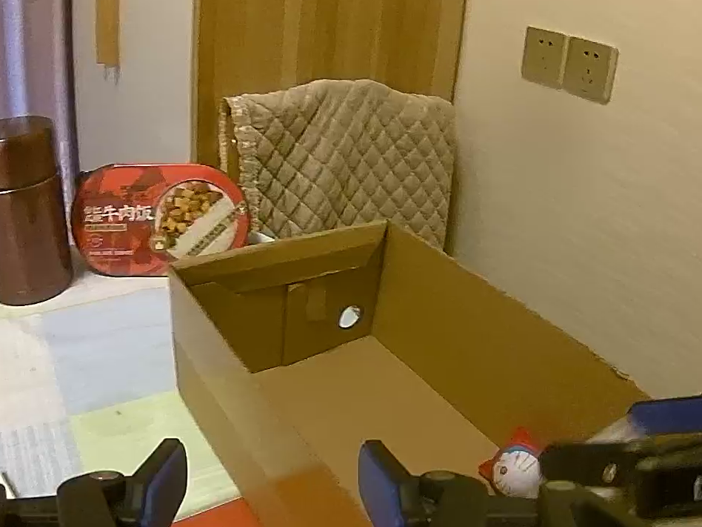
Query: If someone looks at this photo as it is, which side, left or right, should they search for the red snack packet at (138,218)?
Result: left
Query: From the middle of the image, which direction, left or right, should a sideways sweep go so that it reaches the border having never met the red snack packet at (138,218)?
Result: right
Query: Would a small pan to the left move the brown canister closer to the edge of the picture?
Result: no
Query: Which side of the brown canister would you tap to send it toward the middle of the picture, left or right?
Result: left
